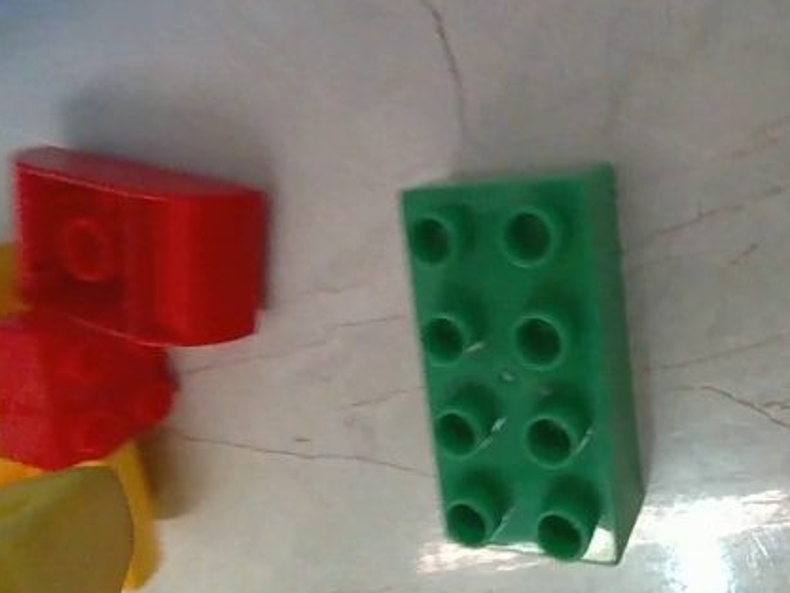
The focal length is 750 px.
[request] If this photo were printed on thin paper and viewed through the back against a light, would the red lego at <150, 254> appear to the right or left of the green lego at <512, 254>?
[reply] Right.
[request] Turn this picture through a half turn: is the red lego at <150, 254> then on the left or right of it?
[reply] Right.
